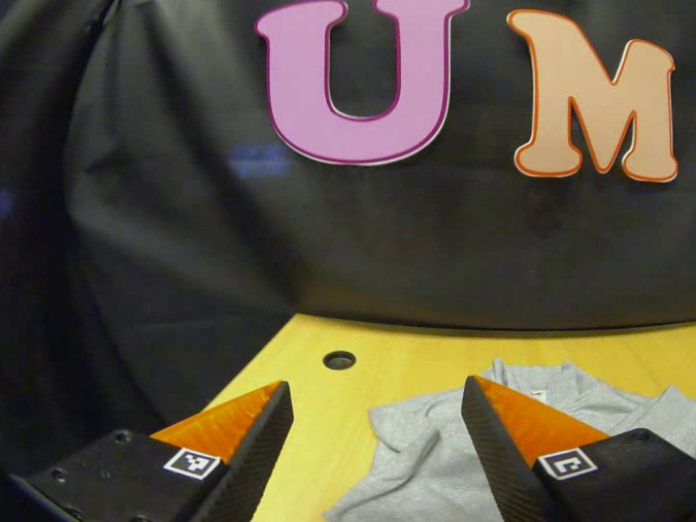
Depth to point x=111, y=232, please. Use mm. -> Close to 462 mm.
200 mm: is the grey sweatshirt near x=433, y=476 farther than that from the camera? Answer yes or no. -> yes
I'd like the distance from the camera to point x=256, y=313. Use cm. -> About 54.8 cm from the camera.
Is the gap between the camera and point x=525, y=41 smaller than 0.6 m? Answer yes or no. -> yes
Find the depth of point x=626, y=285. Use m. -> Estimated at 0.390 m.
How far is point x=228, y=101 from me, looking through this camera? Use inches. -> Maybe 15.0 in.
